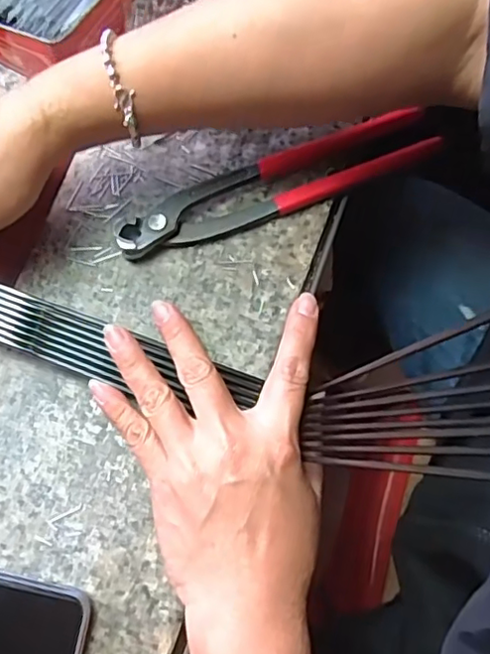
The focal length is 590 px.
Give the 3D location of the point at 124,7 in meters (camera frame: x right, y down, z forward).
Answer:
(-0.079, -0.205, 0.371)

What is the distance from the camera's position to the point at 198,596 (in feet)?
0.878

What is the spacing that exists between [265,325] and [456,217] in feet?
0.874

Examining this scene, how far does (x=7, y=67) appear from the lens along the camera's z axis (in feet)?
1.276

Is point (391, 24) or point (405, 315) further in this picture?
point (405, 315)

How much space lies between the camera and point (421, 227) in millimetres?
528

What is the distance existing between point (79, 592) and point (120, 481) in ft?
0.185

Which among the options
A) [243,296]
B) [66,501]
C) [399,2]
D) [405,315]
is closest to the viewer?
[399,2]

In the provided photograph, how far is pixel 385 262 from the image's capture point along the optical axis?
53.4cm

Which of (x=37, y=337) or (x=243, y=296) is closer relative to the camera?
(x=37, y=337)

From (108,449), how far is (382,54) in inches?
9.16

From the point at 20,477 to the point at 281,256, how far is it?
192mm

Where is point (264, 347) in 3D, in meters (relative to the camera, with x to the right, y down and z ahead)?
(0.009, 0.011, 0.331)

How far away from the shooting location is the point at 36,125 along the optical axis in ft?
0.878

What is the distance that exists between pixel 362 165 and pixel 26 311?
0.691ft

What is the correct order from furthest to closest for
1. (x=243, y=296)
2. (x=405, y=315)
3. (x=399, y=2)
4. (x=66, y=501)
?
(x=405, y=315) → (x=243, y=296) → (x=66, y=501) → (x=399, y=2)

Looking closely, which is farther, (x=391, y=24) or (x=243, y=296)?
(x=243, y=296)

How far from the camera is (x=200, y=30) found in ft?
0.862

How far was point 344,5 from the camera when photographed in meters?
0.253

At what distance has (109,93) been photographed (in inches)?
10.52

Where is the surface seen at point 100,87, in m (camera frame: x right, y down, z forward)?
(-0.068, -0.111, 0.266)

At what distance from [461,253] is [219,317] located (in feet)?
0.891

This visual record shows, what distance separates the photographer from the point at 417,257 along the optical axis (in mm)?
527
